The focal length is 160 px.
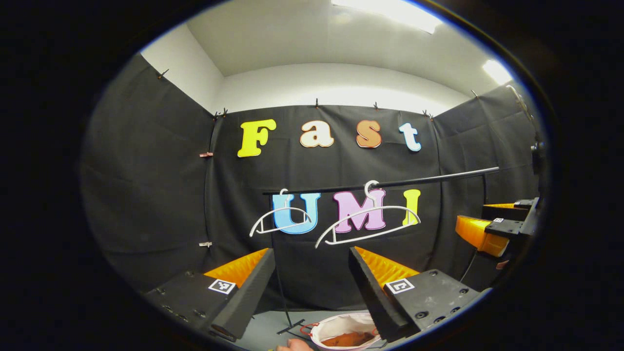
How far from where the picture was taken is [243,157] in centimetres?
104.2

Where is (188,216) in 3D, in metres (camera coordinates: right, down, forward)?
(-0.773, 0.279, 0.735)

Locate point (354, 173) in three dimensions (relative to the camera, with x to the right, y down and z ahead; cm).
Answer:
(30.0, -2.9, 104.6)

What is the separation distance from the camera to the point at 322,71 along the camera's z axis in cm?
158.9

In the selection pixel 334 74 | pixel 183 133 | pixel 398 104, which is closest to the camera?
pixel 183 133

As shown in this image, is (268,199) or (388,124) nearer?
(268,199)

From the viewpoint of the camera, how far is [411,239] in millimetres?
899

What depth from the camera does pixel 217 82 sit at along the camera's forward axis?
150.3 cm

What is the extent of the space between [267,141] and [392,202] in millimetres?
1018

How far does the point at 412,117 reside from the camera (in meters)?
1.13

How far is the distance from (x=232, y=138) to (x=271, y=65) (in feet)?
5.22

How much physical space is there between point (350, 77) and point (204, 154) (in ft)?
6.18

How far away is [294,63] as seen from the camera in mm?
1662

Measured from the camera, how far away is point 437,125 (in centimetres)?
102.6

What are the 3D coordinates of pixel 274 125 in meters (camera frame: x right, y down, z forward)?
(-0.276, -0.451, 1.109)

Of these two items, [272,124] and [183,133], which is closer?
[183,133]

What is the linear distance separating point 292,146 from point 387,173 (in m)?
0.73

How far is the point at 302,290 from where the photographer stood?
82.9 centimetres

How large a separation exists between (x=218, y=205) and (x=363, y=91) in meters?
1.92

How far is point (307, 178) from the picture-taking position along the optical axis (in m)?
1.03

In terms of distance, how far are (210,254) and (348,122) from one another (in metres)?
1.55

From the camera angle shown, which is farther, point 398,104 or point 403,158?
point 398,104

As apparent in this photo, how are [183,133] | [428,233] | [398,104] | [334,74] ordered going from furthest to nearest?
[334,74]
[398,104]
[428,233]
[183,133]
